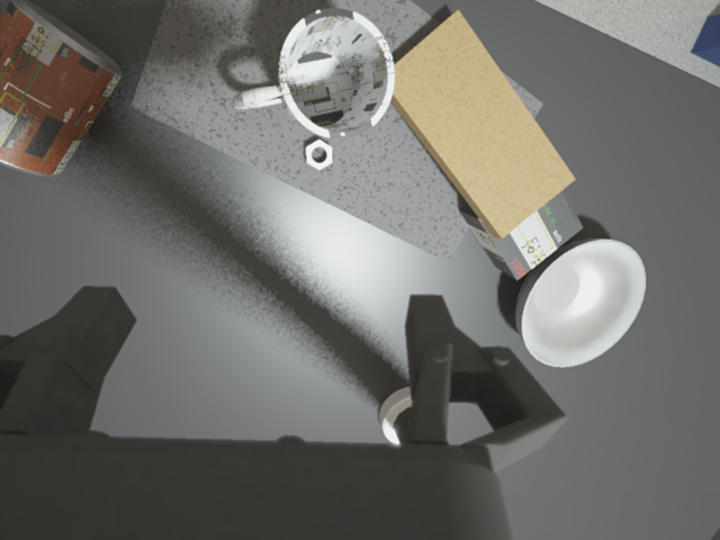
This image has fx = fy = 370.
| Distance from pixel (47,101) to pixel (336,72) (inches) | 9 in |
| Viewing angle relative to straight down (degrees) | 25° |
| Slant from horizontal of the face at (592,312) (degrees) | 39° |
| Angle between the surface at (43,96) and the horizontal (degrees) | 25° |
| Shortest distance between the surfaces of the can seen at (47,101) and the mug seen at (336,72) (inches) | 4 in |
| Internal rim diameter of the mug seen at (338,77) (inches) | 3 in |
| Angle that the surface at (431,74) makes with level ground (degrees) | 15° |
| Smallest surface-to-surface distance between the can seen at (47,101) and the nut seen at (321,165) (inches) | 6 in |
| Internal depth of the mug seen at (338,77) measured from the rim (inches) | 4 in |
